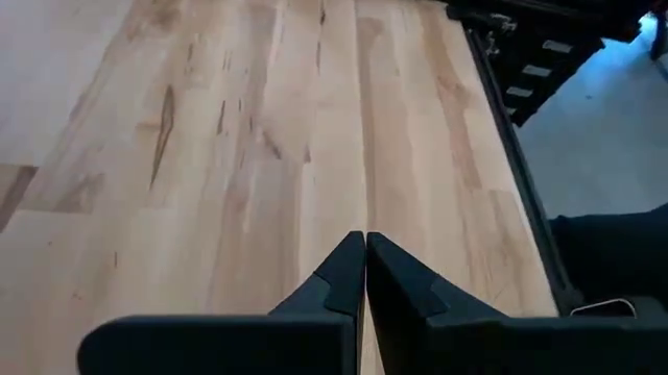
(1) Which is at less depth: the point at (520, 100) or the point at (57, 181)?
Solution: The point at (57, 181).
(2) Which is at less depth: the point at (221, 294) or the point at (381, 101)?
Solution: The point at (221, 294).
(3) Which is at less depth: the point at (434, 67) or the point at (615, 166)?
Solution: The point at (434, 67).
